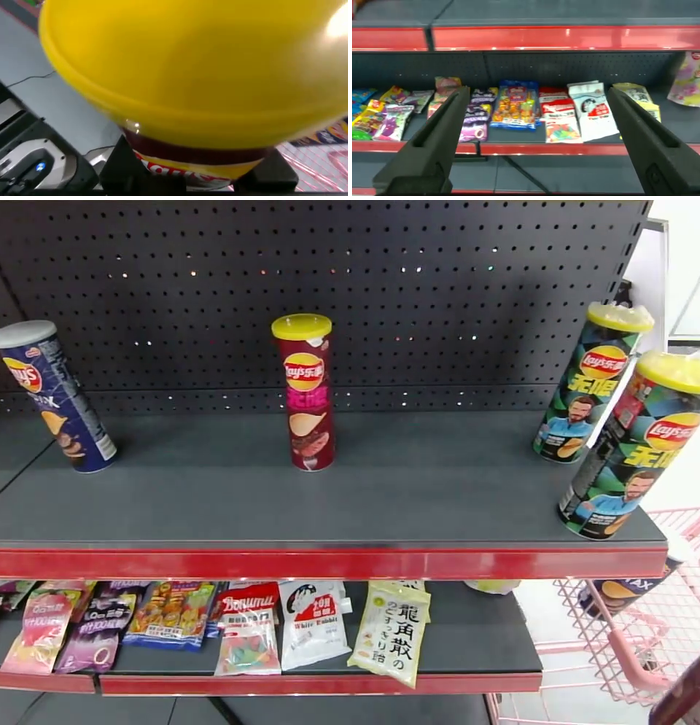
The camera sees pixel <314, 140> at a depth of 442 mm.
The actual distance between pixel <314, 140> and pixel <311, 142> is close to 12 mm.
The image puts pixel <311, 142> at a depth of 452 mm.
